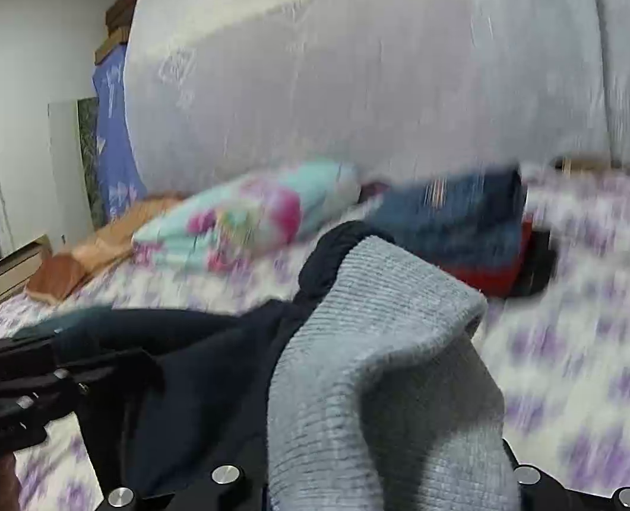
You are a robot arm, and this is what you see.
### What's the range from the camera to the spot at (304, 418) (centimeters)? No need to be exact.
approx. 7 centimeters

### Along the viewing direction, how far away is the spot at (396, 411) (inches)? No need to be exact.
approx. 3 inches

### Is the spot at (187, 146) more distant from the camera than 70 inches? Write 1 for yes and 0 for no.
0

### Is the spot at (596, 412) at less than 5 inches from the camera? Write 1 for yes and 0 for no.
0

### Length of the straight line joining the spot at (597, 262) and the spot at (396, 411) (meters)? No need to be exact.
approx. 0.51 meters

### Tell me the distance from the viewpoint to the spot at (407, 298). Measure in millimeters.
approx. 84 millimeters

